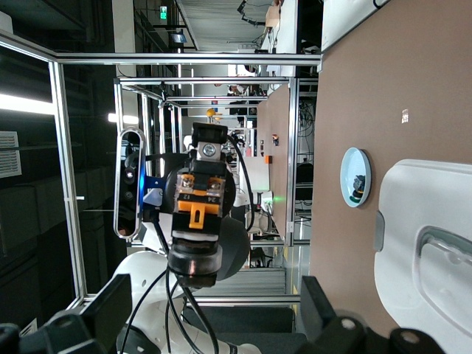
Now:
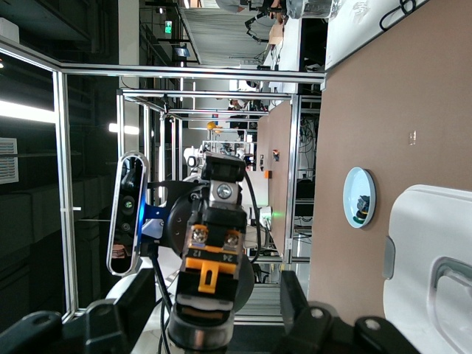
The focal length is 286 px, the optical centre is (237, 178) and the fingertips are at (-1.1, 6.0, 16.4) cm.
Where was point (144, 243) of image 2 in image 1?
[146, 210]
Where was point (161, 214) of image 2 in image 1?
[160, 183]
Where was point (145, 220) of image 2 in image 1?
[146, 190]
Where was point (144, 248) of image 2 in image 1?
[146, 214]
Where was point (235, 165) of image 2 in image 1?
[219, 129]
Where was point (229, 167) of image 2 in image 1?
[214, 130]
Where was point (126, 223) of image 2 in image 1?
[129, 192]
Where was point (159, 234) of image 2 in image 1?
[159, 202]
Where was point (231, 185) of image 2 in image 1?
[214, 145]
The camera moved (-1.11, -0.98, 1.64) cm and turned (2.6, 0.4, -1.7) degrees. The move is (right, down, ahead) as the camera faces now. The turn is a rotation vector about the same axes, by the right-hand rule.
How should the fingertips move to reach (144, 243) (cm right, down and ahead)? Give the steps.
Match in image 1: (146, 210)
Lens distortion: small, but the shift is too small to rely on once the turn is undone
Estimated depth: about 22.1 cm
Right of the camera = (x - centre x) * depth / focal length = (144 - 237) * 22.1 / 286 = -7.2 cm
Down from the camera = (y - centre y) * depth / focal length = (243 - 178) * 22.1 / 286 = 5.0 cm
From the fingertips = (right, down, depth) - fingertips = (-7.2, 5.0, 22.1) - (-1.1, 6.0, 16.4) = (-6.1, -1.0, 5.7) cm
Between the fingers? no
